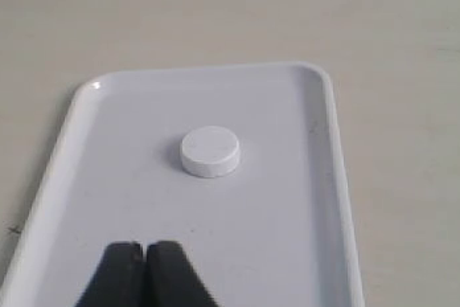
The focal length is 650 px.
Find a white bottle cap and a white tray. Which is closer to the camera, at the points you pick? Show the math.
White bottle cap: pixel (209, 147), depth ≈ 43.7 cm
White tray: pixel (265, 233), depth ≈ 38.8 cm
Compare the depths: 38.8 < 43.7
Closer: white tray
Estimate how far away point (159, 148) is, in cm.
46.4
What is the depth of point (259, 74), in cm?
50.8
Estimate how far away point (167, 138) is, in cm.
47.1
